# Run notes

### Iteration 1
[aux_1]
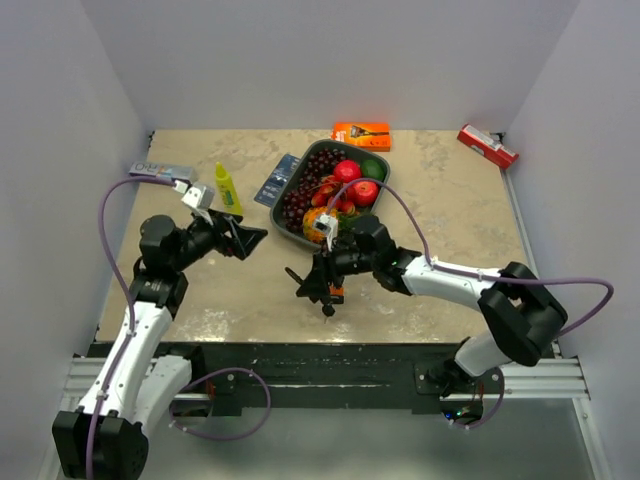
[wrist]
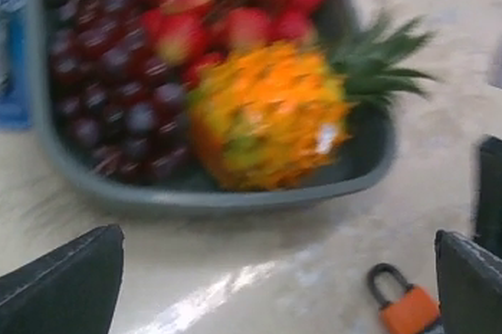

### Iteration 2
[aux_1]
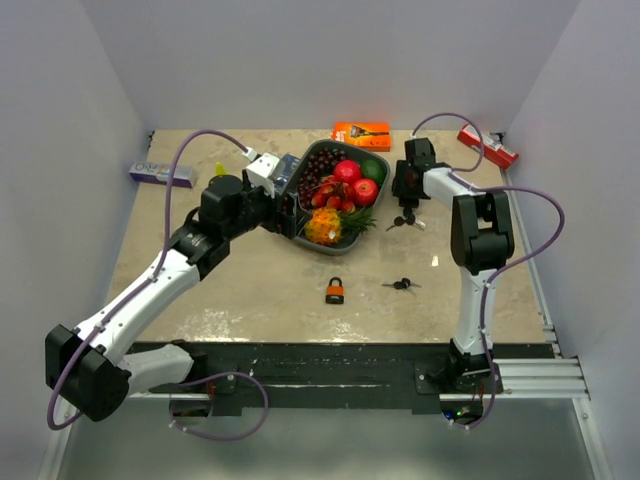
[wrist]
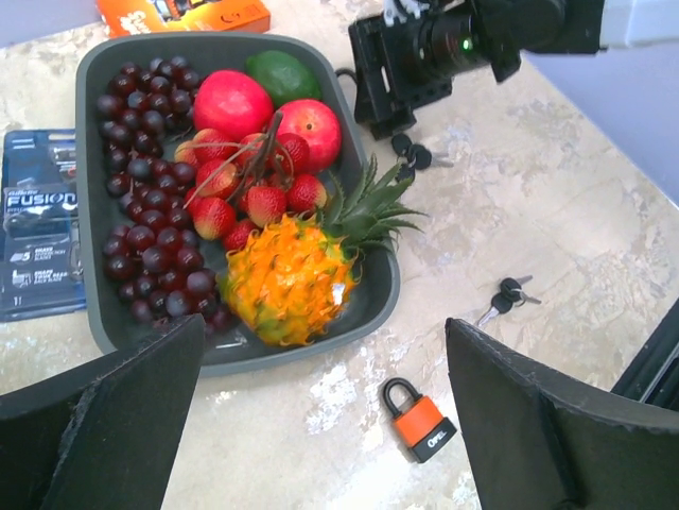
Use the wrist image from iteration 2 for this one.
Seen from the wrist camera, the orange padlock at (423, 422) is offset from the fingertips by 8 cm right.
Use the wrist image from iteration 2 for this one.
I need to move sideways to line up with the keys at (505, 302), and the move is 19 cm right.
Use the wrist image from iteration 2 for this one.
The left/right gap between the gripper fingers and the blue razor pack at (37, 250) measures 27 cm left.
